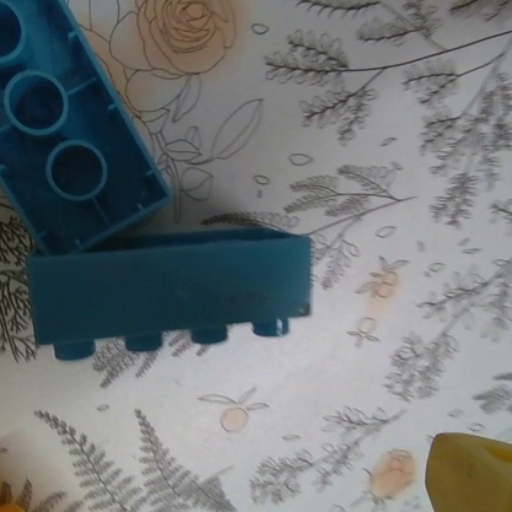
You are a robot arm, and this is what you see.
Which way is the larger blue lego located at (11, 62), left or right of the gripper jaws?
left
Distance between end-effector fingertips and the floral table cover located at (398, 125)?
4.5 inches
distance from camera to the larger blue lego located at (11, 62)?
3.9 inches
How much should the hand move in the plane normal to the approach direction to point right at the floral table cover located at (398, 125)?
right: 2.3 inches, up: 2.0 inches
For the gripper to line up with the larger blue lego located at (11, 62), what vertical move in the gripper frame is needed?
up: 2.8 inches
